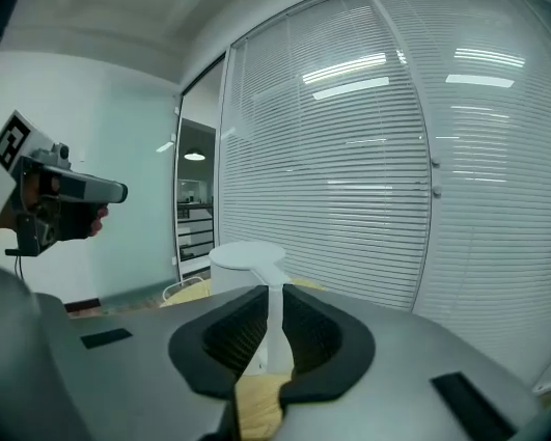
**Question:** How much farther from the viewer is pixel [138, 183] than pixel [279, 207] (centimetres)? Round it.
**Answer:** Approx. 49 cm

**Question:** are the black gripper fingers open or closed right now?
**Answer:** partly open

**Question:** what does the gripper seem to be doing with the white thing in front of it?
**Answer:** reaching for or gripping it

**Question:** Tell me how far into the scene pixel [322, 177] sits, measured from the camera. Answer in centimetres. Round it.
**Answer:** Approx. 63 cm

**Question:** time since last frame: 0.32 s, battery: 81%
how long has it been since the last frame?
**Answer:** 0.32 s

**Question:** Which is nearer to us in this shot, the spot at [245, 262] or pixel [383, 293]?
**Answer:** The spot at [245, 262]

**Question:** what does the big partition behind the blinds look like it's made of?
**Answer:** glass

